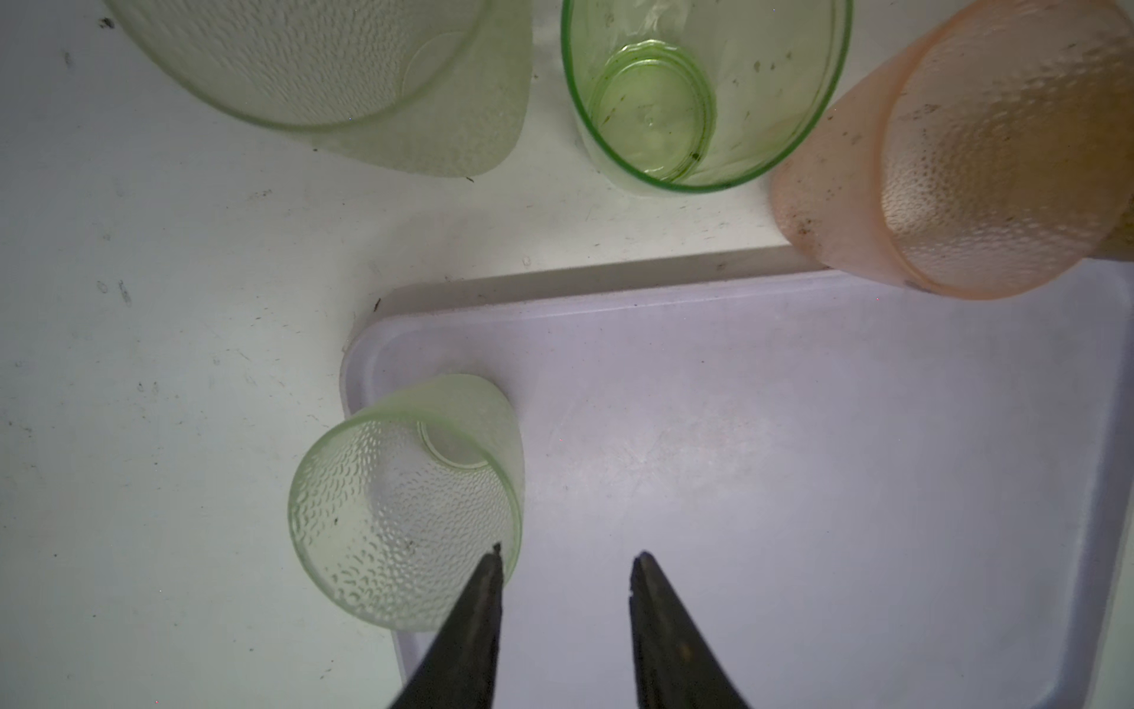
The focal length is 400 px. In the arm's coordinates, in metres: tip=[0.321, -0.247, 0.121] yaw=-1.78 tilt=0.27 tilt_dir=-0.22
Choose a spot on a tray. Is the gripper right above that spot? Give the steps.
Tray: at (860, 456)
Spot straight below the gripper: (560, 411)
Error right in the picture ≈ 0.153 m
Error up in the picture ≈ -0.022 m
Picture right, in the arm's axes = (cos(yaw), sin(yaw)) = (cos(-1.78), sin(-1.78)) = (-0.208, -0.978)
Picture up, in the arm's axes = (-sin(yaw), cos(yaw)) = (0.978, -0.208)
Move = error right × picture right + error up × picture up = 0.153 × (-0.208, -0.978) + (-0.022) × (0.978, -0.208) = (-0.053, -0.145) m
Target = tip + move = (0.321, -0.247) + (-0.053, -0.145) = (0.268, -0.392) m
Distance to move = √((-0.053)² + (-0.145)²) = 0.154 m
Lined up (within 0.02 m)? 0.154 ≥ 0.02, so no
